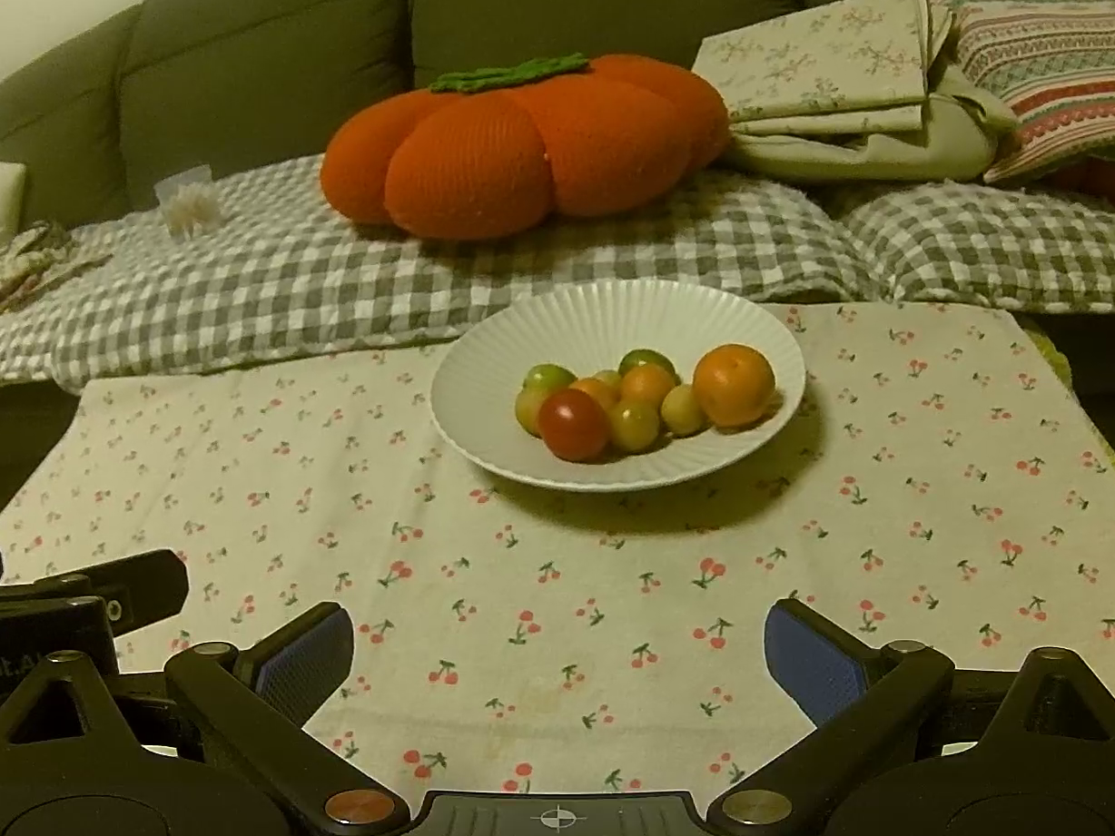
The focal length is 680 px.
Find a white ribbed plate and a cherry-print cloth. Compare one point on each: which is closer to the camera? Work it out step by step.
White ribbed plate: pixel (582, 328), depth ≈ 44.8 cm
Cherry-print cloth: pixel (541, 640), depth ≈ 28.7 cm
Compare the depths: 28.7 < 44.8
Closer to the camera: cherry-print cloth
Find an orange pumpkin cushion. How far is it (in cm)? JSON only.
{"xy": [571, 135], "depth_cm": 45.2}
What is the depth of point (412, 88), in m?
0.915
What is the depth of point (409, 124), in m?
0.490
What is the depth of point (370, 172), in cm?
48.3
